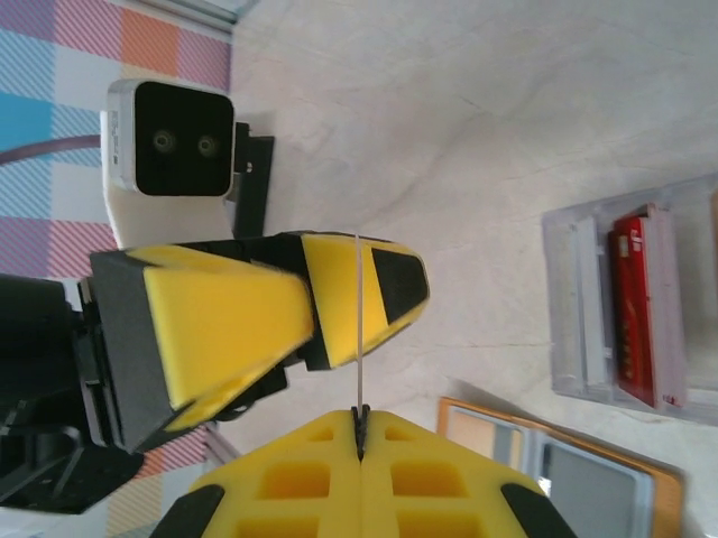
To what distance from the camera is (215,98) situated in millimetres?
173

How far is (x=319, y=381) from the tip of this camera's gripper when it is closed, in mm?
438

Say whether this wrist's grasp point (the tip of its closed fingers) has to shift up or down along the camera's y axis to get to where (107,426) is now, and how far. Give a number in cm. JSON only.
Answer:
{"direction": "down", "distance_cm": 1.8}

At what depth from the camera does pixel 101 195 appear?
2.282ft

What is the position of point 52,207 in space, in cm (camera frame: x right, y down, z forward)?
(-45.2, -9.4, 65.5)

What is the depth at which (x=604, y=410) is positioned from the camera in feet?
0.875

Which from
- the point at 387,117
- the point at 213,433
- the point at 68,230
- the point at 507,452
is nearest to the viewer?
the point at 507,452

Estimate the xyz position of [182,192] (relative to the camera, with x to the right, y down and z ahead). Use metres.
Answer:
(-0.067, -0.031, 0.171)

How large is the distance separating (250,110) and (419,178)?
1.310 ft

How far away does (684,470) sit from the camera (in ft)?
0.768

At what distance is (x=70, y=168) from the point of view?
2.188 feet

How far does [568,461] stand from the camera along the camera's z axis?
0.277 meters

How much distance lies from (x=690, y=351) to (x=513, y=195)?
145 millimetres

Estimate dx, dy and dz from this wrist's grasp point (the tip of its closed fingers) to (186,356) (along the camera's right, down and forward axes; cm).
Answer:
(-4.2, -1.4, 1.3)

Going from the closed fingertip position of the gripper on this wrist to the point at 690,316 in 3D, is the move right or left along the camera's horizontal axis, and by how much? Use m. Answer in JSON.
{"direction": "right", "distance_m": 0.178}

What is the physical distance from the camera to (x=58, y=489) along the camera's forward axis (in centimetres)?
23.4

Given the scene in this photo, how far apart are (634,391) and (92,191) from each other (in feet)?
2.454

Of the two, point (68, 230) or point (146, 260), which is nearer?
point (146, 260)

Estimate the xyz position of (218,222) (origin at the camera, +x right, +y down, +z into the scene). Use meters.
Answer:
(-0.057, -0.020, 0.185)

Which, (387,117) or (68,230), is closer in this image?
(387,117)

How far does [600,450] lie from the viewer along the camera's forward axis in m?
0.264

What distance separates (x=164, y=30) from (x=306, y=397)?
2.140 feet

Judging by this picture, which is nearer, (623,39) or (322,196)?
(623,39)

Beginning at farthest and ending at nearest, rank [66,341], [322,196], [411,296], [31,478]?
[322,196] > [31,478] > [66,341] > [411,296]

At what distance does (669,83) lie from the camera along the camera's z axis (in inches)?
9.54

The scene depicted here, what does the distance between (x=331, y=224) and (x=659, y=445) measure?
0.356m

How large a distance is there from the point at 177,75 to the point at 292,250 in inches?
28.44
